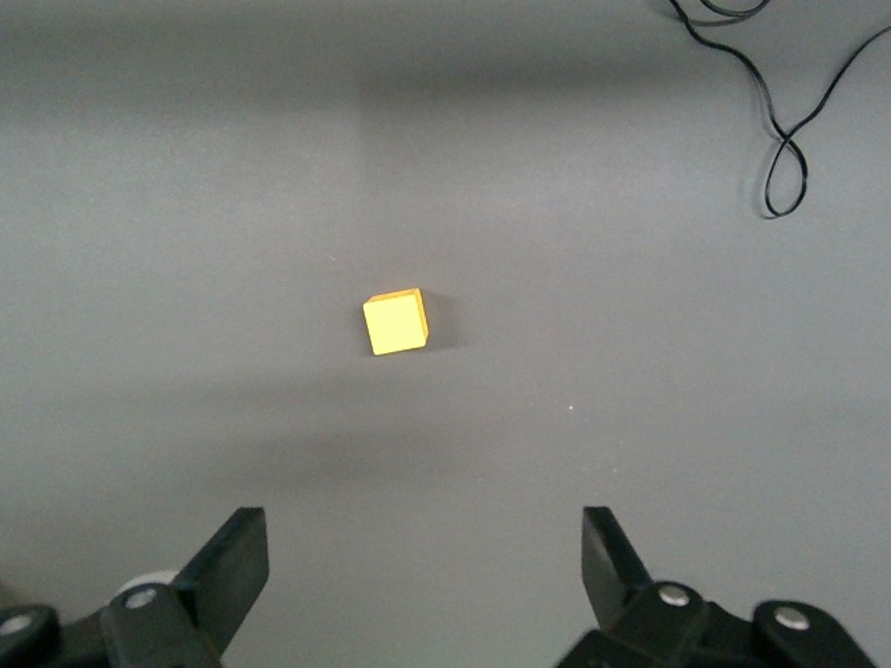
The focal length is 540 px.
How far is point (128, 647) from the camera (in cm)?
9.0
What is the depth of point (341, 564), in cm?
61.1
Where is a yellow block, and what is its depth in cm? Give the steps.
Location: (394, 313)
Edge pixels: (390, 292), (402, 350)
Apparent span = √((402 - 390)² + (350 - 292)²) = 59 px
Real span ≈ 5.5 cm
Distance = focal length × real span / apparent span = 540 × 5.5 / 59 = 50.3 cm
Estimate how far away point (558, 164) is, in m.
0.52
